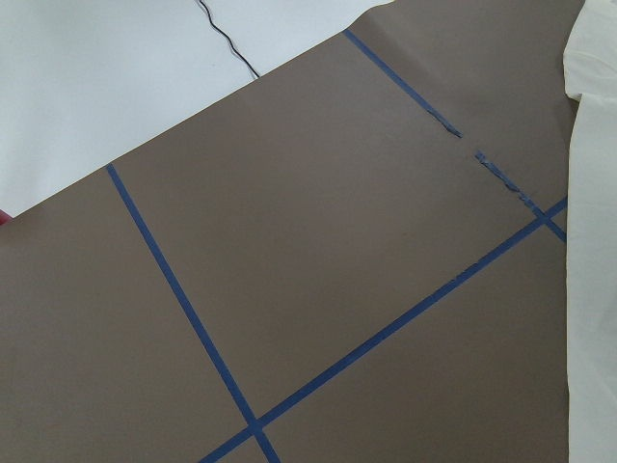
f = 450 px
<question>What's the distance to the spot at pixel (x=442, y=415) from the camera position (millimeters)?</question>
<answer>446 millimeters</answer>
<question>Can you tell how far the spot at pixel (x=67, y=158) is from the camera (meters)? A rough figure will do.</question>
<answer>0.74 meters</answer>
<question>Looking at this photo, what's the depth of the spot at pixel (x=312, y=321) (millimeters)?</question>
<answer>497 millimeters</answer>
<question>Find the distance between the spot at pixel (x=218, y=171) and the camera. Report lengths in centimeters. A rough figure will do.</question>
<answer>59 centimeters</answer>
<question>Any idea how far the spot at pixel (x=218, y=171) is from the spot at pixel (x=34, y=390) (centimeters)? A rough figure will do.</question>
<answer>33 centimeters</answer>
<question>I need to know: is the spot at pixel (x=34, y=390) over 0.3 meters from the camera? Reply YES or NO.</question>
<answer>YES</answer>
